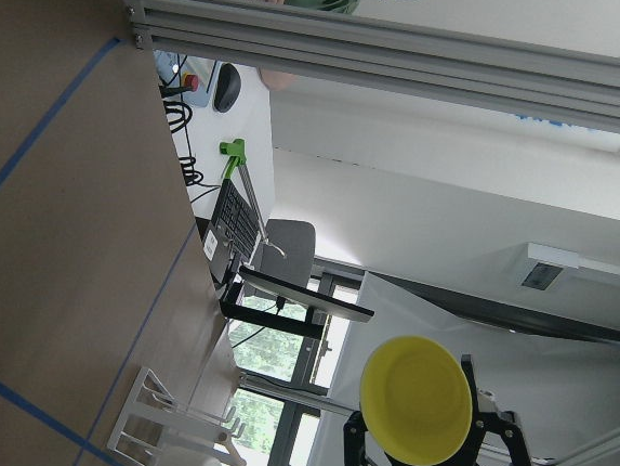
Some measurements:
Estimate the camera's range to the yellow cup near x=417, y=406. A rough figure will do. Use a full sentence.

The yellow cup near x=417, y=406 is at a depth of 40 centimeters.

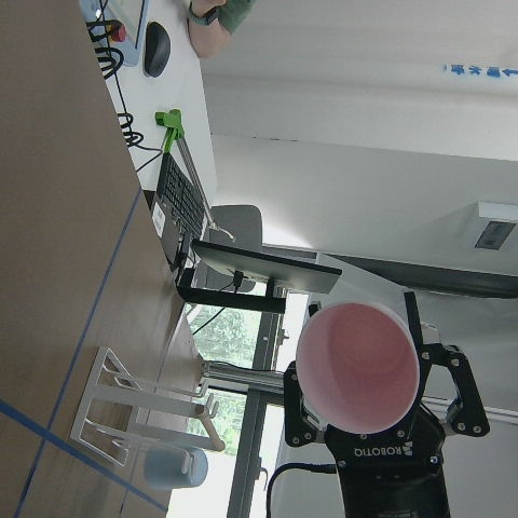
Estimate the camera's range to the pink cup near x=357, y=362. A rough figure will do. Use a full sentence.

The pink cup near x=357, y=362 is at a depth of 41 centimeters.

